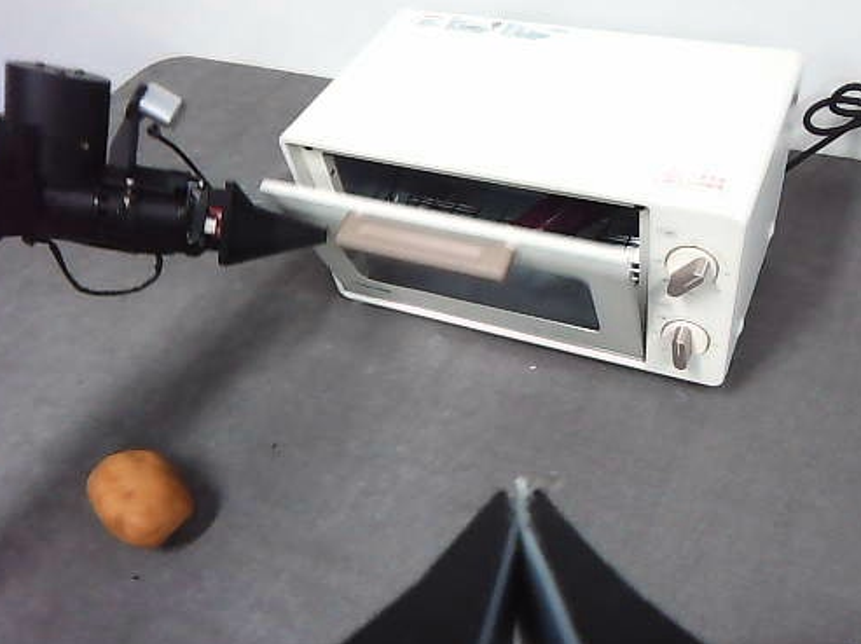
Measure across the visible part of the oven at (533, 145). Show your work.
Actual size ~ 26.6 cm
Endpoints: (487, 330), (563, 27)
Apparent size = sqrt((563 - 487)**2 + (330 - 27)**2) = 312 px
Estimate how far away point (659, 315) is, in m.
0.59
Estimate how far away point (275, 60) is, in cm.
105.5
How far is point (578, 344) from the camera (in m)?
0.66
